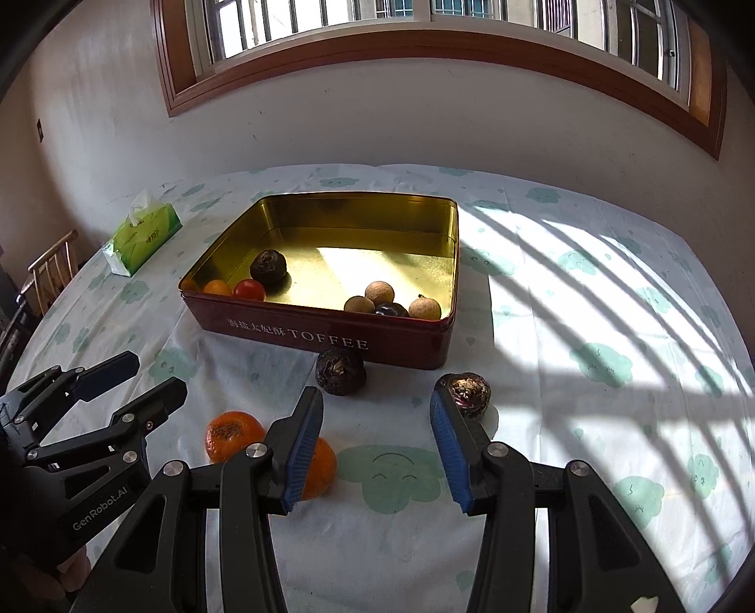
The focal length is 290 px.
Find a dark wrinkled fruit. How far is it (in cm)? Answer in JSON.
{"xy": [339, 371], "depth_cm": 18.5}
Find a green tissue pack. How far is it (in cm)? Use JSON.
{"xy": [150, 222], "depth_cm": 34.6}
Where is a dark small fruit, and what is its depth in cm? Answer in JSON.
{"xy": [268, 267], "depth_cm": 26.6}
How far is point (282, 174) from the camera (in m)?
0.501
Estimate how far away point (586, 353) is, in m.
0.198
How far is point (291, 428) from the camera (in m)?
0.086
